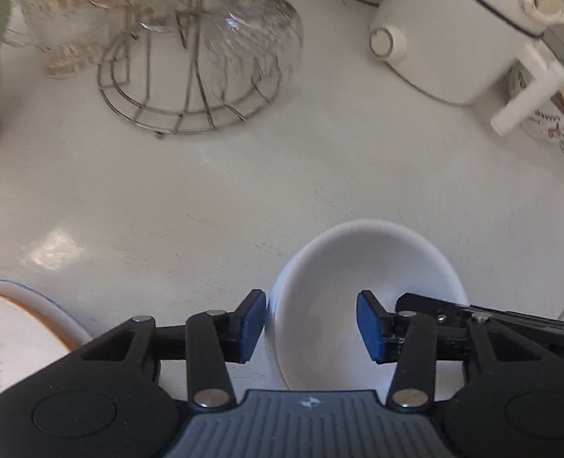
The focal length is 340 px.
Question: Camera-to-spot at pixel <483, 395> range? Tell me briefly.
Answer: Roughly 5.3 cm from the viewpoint.

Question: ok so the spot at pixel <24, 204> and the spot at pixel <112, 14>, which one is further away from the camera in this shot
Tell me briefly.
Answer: The more distant is the spot at pixel <112, 14>.

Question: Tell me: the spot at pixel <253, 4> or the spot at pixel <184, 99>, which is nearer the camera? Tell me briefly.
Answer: The spot at pixel <253, 4>, by the look of it.

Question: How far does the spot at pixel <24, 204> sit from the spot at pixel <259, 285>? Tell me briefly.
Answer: It's about 18.1 cm.

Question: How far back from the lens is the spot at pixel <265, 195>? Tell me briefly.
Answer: Roughly 23.4 cm.

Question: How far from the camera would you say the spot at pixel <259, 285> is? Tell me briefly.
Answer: Estimated at 21.1 cm.

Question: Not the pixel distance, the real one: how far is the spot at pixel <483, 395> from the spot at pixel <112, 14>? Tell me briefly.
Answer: ~34.8 cm

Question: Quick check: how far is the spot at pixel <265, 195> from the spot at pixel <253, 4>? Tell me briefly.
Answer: It comes to 12.9 cm.

